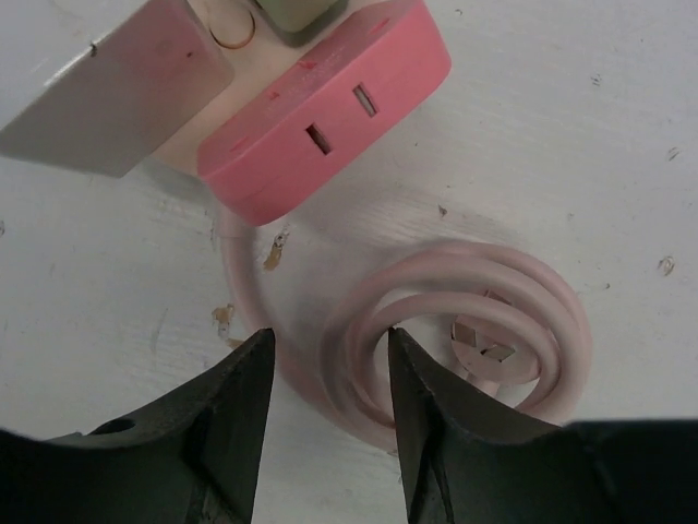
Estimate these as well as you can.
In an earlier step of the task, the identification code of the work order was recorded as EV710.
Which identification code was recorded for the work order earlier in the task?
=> The recorded work order code was EV710.
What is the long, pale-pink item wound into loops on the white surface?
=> It appears to be a coiled cord.
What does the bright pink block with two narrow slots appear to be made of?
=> It appears to be made of plastic.
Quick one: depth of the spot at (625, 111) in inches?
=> 6.8 in
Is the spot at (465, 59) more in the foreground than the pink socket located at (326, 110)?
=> No
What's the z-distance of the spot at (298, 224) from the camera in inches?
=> 6.7 in
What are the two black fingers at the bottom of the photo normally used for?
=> Gripping and holding objects
